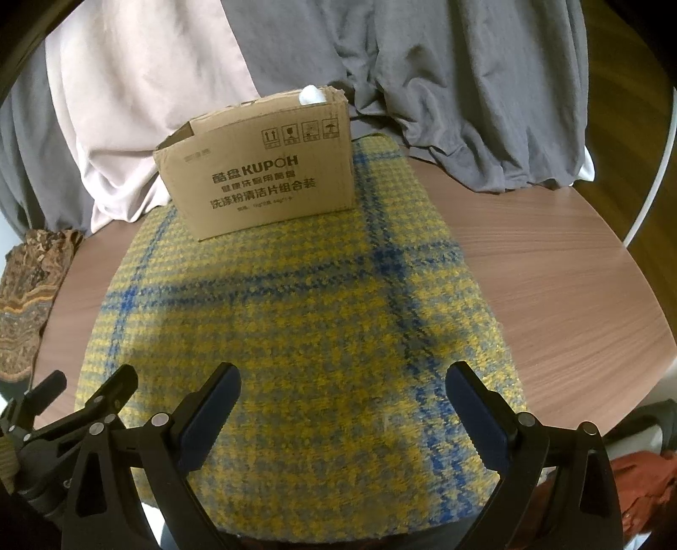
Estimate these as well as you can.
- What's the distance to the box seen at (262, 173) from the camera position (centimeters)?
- 27.0 cm
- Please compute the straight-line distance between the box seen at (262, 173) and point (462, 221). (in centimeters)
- 26.4 cm
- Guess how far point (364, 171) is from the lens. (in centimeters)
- 40.5 cm
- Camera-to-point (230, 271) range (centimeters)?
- 28.9 cm
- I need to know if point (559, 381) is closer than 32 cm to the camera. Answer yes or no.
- yes
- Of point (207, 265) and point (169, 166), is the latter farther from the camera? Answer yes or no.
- no
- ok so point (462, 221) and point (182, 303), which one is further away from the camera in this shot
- point (462, 221)
